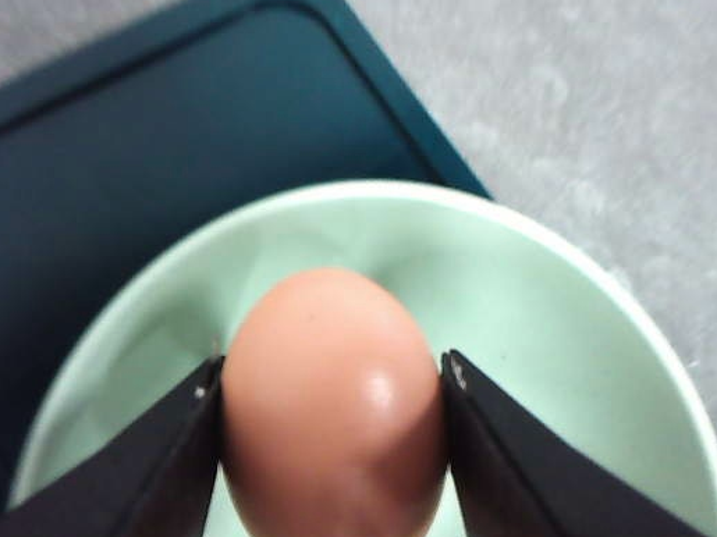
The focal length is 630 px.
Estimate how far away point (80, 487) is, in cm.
8.0
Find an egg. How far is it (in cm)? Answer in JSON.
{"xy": [336, 455], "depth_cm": 9.8}
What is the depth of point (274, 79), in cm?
20.6
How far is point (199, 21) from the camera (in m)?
0.204
